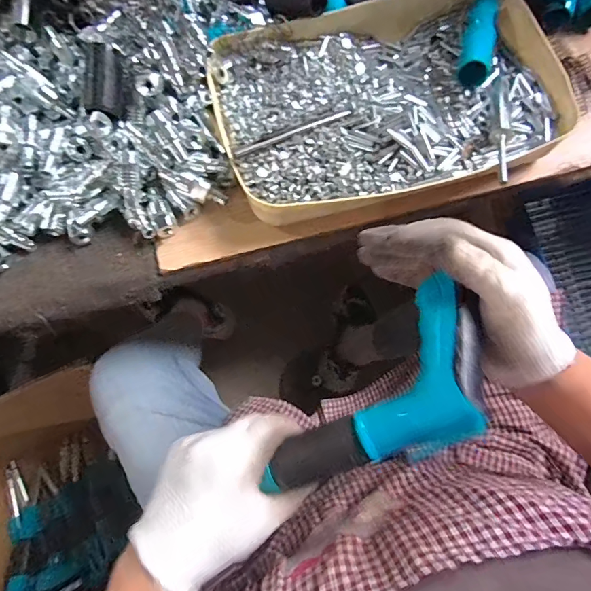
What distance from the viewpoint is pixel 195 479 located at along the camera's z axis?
264mm

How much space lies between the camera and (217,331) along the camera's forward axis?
35.61 inches

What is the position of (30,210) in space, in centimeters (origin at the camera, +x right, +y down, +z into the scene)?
(-26.7, -8.6, 41.0)

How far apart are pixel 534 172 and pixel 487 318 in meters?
0.246

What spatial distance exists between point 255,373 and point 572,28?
0.790m

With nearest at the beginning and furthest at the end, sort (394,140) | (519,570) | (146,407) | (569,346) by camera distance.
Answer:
(519,570) → (569,346) → (394,140) → (146,407)

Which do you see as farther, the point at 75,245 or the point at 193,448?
the point at 75,245

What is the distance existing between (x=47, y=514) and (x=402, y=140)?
978 millimetres

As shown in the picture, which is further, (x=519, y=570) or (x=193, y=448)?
(x=193, y=448)

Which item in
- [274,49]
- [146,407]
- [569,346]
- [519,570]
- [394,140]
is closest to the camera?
[519,570]

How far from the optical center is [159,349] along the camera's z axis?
1.872 ft

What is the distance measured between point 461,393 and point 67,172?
16.18 inches

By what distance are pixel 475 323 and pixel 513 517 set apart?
4.69 inches

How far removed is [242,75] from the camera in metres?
0.430

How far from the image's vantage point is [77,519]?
85.5cm

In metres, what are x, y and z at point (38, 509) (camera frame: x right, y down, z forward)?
(-0.537, 0.446, 0.851)

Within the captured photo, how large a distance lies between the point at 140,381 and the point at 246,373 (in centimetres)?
44.2

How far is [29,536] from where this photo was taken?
83.3 cm

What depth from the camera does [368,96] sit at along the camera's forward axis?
40.8 cm

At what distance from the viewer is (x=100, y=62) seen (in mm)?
391

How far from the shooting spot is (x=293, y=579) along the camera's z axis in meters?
0.261

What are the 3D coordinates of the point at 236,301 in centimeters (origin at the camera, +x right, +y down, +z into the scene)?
(-13.2, 1.3, 91.6)

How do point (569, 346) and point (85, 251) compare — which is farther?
point (85, 251)
